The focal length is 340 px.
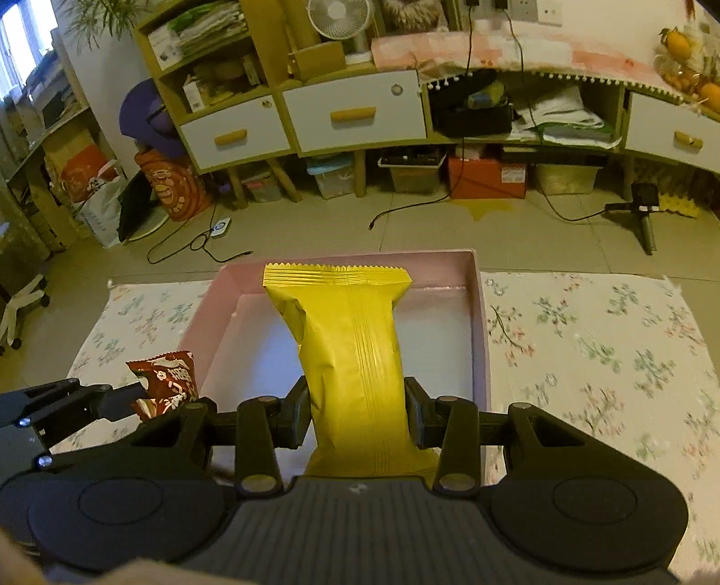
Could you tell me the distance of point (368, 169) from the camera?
105.5 centimetres

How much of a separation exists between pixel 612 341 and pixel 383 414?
242 mm

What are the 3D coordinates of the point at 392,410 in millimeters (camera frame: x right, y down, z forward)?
(12, 43, 116)

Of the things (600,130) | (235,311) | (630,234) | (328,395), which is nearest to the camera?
(328,395)

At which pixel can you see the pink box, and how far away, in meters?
[479,324], 0.233 meters

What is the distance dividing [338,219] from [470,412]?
3.172ft

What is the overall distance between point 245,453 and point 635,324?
1.079ft

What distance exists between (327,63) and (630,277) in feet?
2.747

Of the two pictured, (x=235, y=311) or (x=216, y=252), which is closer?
(x=235, y=311)

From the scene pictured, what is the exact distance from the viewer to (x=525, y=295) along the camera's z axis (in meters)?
0.286

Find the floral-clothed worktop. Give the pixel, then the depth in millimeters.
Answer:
(608, 351), 227 millimeters

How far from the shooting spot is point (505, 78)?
2.215 feet

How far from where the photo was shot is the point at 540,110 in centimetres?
70.3

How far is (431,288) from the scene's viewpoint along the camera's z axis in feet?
1.024

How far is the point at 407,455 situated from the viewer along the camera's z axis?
0.112m

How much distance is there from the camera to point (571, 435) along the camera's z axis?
66mm

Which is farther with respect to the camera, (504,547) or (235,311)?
(235,311)

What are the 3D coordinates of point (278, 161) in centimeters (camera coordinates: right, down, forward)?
(-26.5, -43.0, 102.4)

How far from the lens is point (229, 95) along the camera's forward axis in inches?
34.71
